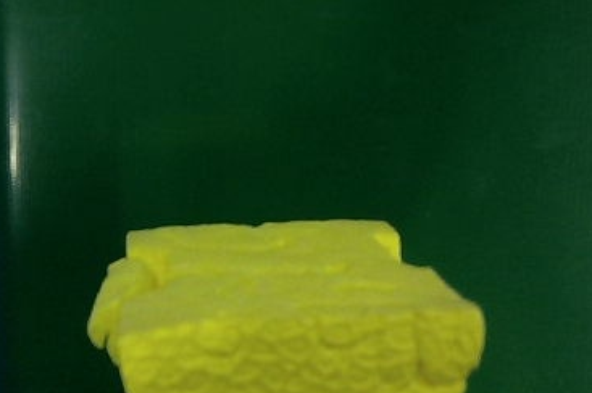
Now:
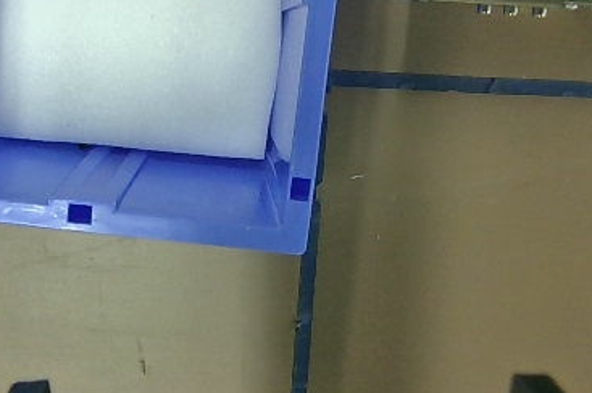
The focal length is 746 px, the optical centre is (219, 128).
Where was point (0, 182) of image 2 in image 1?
out of view
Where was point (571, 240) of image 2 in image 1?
out of view
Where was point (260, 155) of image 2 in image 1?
out of view
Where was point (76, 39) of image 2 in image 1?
out of view
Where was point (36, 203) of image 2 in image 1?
out of view
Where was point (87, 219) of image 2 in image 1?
out of view
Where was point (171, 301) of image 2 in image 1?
out of view
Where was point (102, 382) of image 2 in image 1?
out of view
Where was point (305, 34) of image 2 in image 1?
out of view
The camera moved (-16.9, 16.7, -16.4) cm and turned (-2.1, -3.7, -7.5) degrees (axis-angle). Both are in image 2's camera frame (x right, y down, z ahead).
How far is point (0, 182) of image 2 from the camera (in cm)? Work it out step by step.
Match in image 1: out of view, so can't triangulate
Estimated depth ≈ 35.9 cm
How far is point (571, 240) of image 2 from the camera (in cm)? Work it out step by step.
Match in image 1: out of view, so can't triangulate
Estimated depth ≈ 46.7 cm
